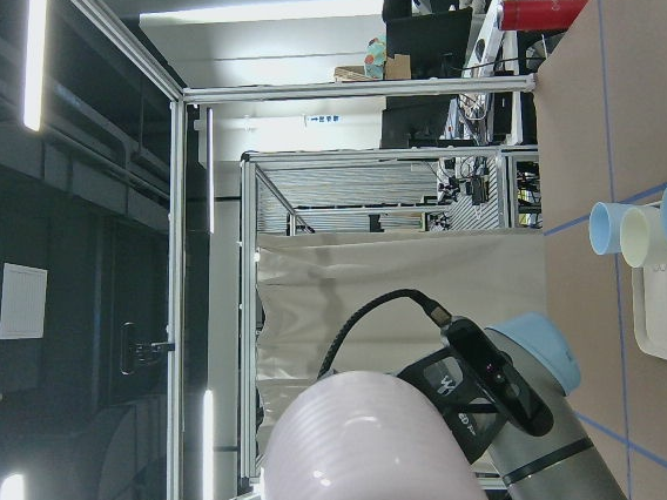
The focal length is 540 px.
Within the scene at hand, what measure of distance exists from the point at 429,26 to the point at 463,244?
848mm

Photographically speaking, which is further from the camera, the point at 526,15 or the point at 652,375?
the point at 526,15

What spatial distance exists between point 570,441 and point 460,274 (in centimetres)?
149.1

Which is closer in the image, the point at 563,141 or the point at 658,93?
the point at 658,93

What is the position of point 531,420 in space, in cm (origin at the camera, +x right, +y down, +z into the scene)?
(13.1, 11.3, 35.8)

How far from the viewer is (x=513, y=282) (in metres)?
1.86

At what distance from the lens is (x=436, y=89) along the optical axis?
136.2cm

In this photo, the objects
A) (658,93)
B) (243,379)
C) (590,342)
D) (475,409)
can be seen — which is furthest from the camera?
(243,379)

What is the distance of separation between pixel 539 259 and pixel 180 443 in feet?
4.18

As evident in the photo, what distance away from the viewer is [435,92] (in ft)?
4.49

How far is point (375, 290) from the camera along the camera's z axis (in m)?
1.91

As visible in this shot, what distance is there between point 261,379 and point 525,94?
1.37m

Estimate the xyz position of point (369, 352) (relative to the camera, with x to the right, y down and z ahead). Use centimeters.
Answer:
(12.5, 35.8, 188.5)

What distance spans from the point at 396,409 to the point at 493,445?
0.22m

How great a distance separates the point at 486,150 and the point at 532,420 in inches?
68.37

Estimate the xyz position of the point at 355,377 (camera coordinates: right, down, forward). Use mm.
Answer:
(12, 68, 287)

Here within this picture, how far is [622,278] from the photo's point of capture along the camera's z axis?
0.91m

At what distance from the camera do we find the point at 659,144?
2.551 feet

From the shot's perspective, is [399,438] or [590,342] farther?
[590,342]

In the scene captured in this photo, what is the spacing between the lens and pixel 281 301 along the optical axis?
6.397 feet

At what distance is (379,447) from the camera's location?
0.23 meters

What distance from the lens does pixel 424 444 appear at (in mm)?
237

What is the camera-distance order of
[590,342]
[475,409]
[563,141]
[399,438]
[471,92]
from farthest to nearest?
[471,92]
[563,141]
[590,342]
[475,409]
[399,438]
